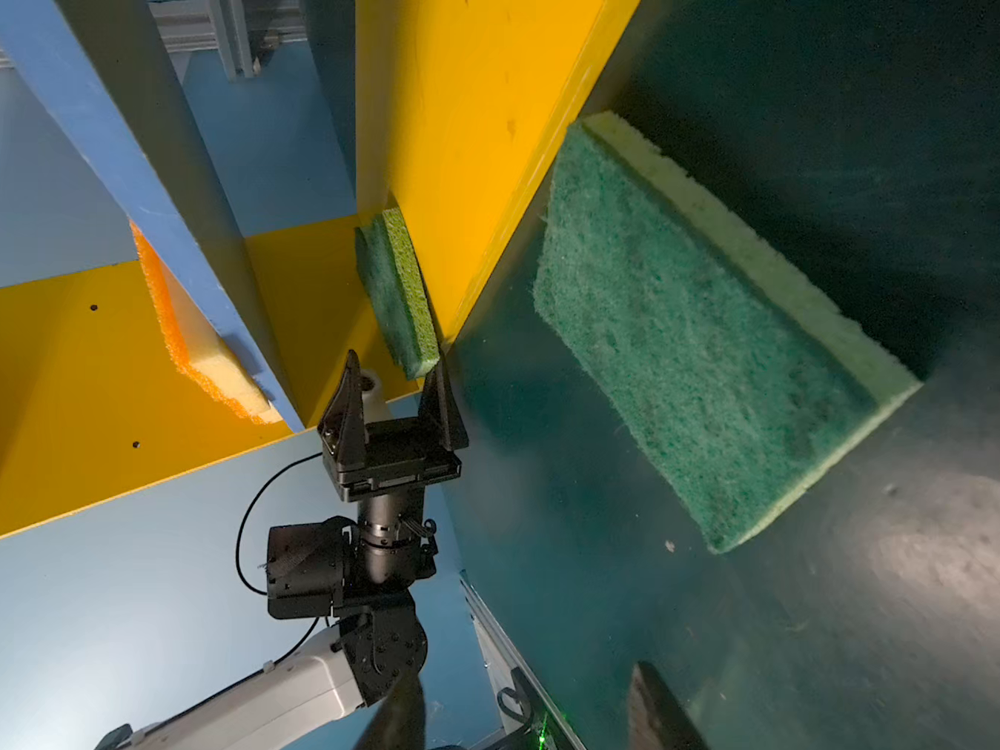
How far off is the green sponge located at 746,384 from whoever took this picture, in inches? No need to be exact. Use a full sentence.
The depth of the green sponge located at 746,384 is 5 inches.
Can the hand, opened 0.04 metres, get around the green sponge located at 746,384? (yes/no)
No
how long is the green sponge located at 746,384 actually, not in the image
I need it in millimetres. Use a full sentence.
In the real world, the longest dimension of the green sponge located at 746,384 is about 115 millimetres.
